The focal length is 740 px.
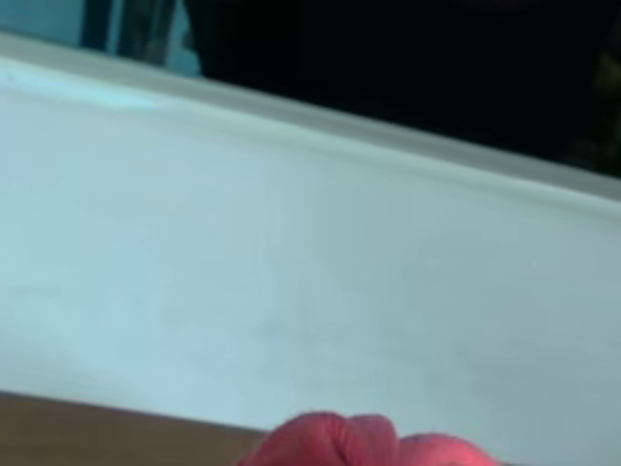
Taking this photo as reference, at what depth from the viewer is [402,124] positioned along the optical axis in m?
0.810

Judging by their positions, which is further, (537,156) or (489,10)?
(537,156)

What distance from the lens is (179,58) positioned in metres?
0.776

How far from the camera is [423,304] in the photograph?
756 mm

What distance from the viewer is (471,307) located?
2.489 ft

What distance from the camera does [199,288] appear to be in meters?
0.749

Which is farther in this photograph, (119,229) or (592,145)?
(592,145)

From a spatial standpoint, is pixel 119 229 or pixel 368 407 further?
pixel 368 407

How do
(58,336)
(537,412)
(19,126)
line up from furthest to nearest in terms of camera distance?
(537,412) > (58,336) > (19,126)

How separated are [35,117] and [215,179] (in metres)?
0.161

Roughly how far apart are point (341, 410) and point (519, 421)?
0.688 feet

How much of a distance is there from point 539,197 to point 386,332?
0.694 feet

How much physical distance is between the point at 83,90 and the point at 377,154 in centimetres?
25.8

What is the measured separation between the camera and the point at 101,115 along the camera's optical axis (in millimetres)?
657

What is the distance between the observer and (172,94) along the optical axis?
0.655 metres

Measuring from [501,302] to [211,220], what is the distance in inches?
12.02

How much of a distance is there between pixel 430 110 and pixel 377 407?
13.18 inches

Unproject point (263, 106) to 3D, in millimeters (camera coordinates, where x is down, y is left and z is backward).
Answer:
(-115, 40, -679)

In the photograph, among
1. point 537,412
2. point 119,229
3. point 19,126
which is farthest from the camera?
point 537,412

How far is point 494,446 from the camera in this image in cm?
86.6

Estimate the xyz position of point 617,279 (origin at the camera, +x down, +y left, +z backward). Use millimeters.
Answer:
(49, -320, -744)

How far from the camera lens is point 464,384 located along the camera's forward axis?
81.3cm

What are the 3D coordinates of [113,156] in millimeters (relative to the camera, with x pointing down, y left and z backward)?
(-68, 173, -677)
